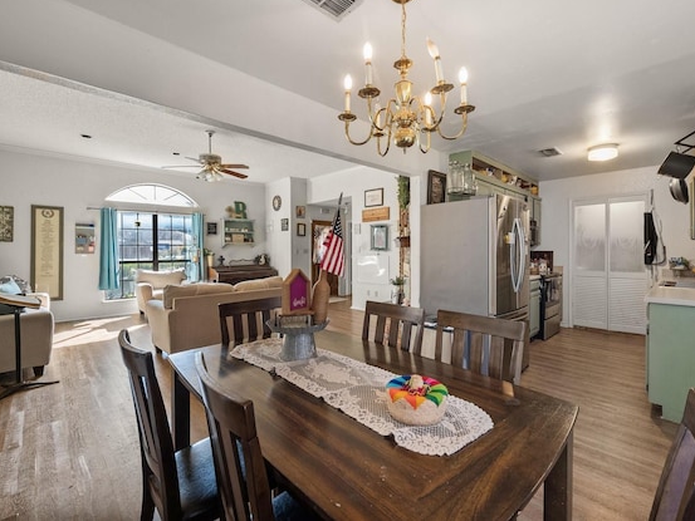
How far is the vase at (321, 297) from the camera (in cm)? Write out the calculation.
Endpoints: (322, 270), (318, 324)
Physical span ≈ 26.9 cm
Span in the image = √((322 - 318)² + (324 - 270)²) = 54 px
Focal length ≈ 350 px
Depth = focal length × physical span / span in the image = 350 × 26.9 / 54 = 174.4 cm
